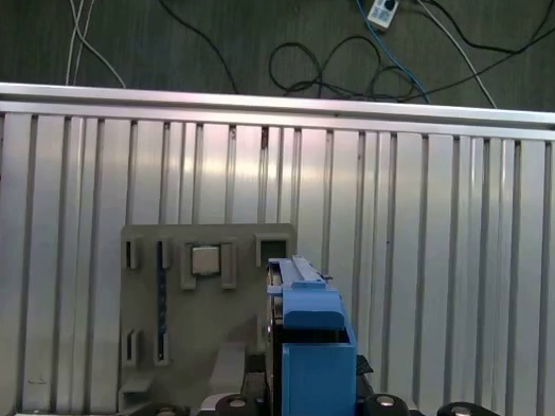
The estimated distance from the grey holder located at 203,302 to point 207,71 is 3.4 feet.
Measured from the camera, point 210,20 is 4.5 feet away.
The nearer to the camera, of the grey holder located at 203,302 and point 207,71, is the grey holder located at 203,302.
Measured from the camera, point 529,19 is 4.7 feet away.
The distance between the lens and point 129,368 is 1.6 feet.
